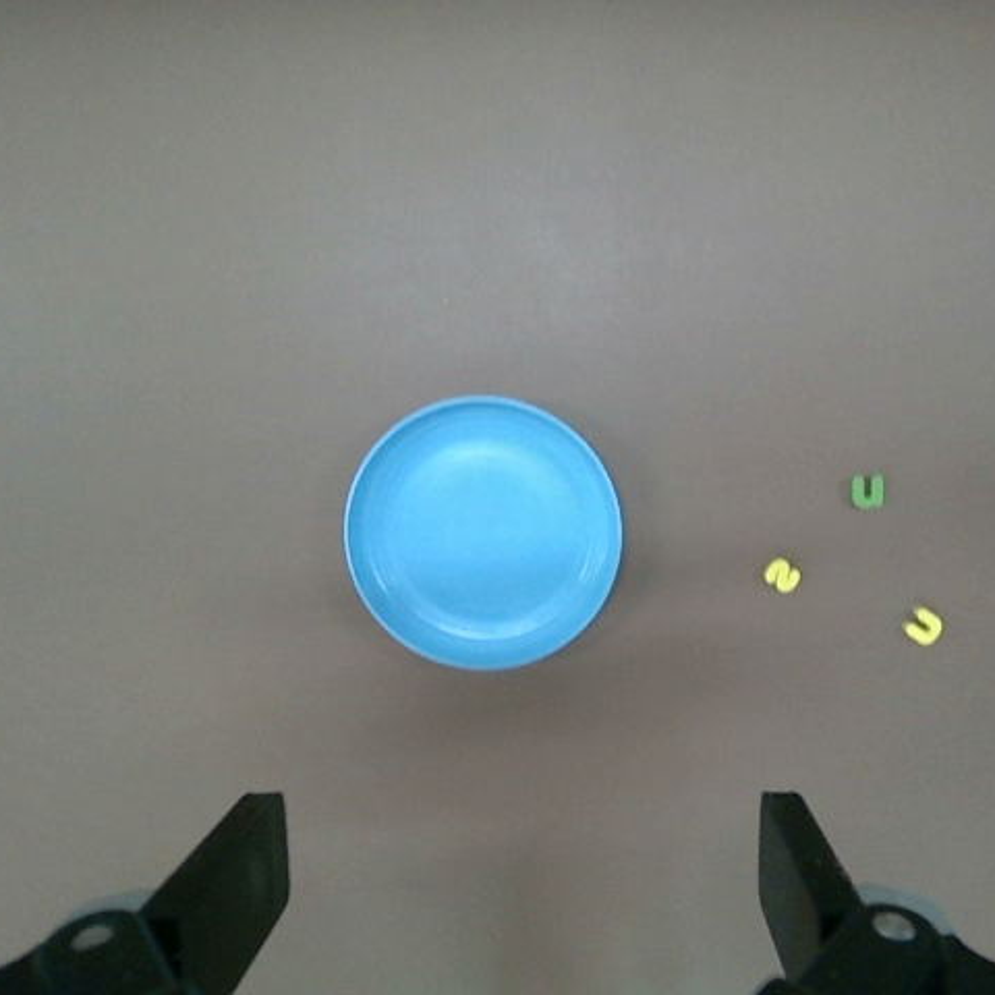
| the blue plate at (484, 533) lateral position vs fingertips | left 6 centimeters |
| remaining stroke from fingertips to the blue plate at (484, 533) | 43 centimeters |
